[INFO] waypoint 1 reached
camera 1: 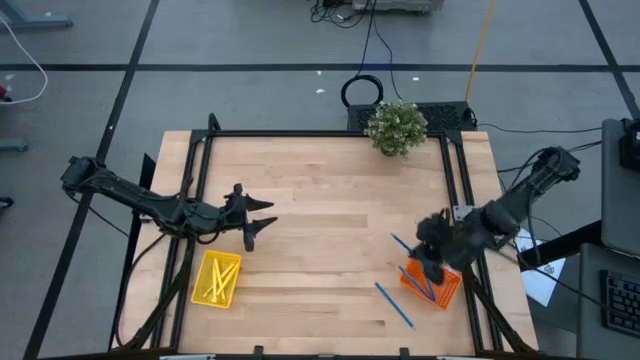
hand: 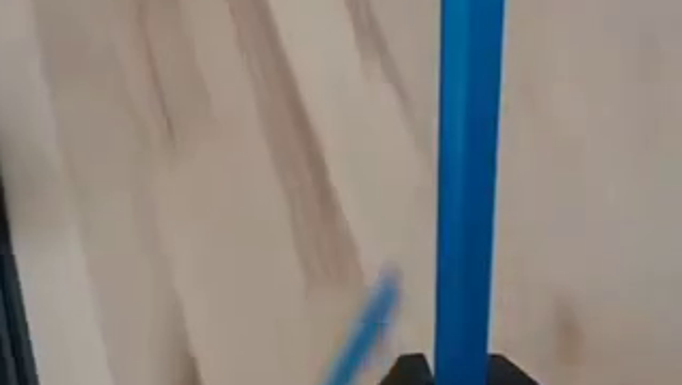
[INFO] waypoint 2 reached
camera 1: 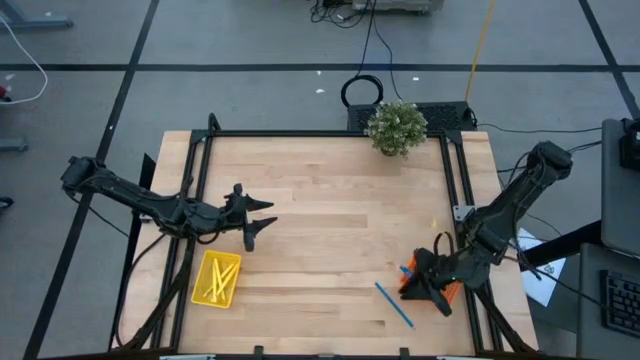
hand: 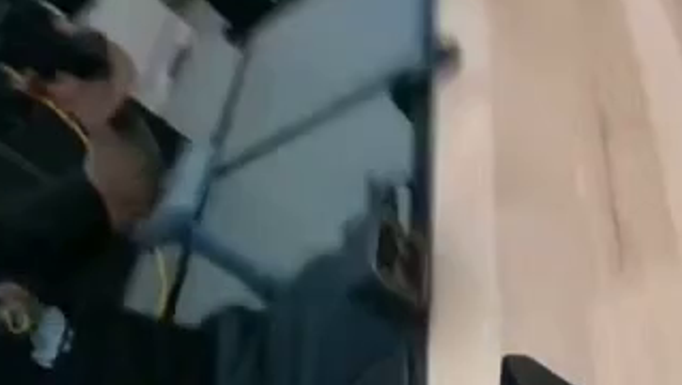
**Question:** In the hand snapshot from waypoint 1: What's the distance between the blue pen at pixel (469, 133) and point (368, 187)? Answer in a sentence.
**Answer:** The vector from the blue pen at pixel (469, 133) to point (368, 187) has a length of 0.249 meters.

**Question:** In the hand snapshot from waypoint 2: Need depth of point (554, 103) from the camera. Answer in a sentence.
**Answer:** As far as I can tell, point (554, 103) is 0.408 meters from the camera.

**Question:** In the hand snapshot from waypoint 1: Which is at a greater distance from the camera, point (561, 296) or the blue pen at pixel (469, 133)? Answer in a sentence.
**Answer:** Measured from the camera, the farther of point (561, 296) and the blue pen at pixel (469, 133) is point (561, 296).

